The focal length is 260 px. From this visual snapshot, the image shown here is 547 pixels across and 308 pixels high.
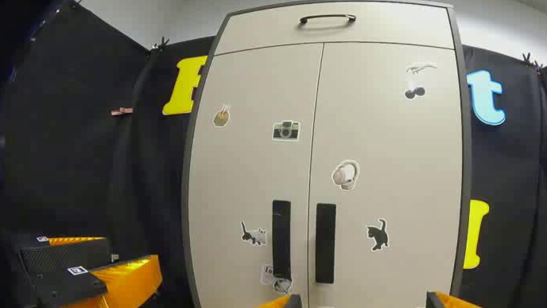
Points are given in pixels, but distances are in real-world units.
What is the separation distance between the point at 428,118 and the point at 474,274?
789mm

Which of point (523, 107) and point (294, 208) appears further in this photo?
point (523, 107)

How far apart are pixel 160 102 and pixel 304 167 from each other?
2.769 ft

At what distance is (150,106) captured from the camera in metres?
1.016

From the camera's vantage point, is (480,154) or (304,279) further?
(480,154)

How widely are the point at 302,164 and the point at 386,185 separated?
0.484 ft

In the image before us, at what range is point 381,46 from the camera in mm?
433

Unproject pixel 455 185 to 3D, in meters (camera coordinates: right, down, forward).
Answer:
(0.287, 0.052, 0.330)

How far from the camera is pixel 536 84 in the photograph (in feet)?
2.086

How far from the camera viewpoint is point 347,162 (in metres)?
0.404

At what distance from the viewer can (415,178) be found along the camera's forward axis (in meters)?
0.357

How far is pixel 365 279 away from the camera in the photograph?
0.364 metres

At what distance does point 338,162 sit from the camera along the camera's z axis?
410mm

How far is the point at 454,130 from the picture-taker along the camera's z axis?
0.344 meters

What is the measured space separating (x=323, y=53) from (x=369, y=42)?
95mm

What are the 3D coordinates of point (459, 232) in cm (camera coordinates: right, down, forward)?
(30.0, 14.6, 31.8)

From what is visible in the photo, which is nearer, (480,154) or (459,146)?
(459,146)

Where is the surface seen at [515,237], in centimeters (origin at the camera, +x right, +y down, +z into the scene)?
(88.5, 34.9, 58.4)

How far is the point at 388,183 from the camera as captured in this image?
1.223ft

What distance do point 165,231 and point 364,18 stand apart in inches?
38.23

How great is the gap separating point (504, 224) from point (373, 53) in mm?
846
